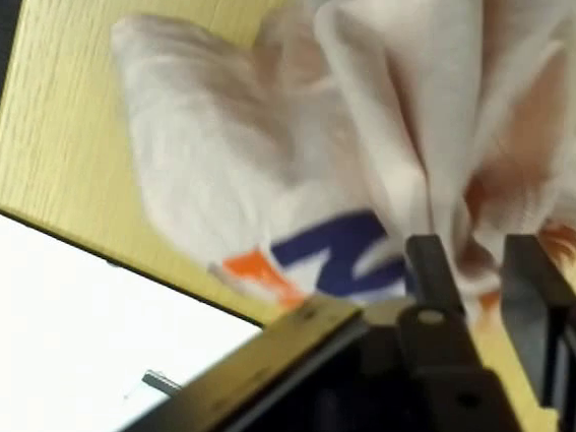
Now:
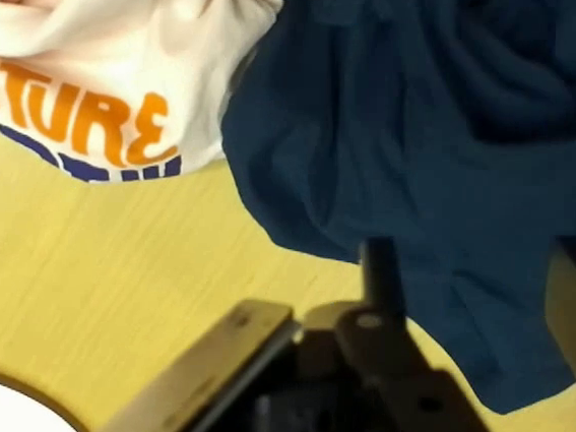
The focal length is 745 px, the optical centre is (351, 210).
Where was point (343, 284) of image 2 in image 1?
out of view
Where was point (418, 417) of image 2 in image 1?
on the gripper
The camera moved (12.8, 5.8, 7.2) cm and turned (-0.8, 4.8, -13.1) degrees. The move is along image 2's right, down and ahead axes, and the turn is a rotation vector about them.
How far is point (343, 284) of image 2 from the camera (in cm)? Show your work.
Same point in image 1: out of view, so can't triangulate
Depth ≈ 41.8 cm
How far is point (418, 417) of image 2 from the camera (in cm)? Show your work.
Same point in image 1: it moves with the camera, so can't triangulate
Depth ≈ 9.3 cm
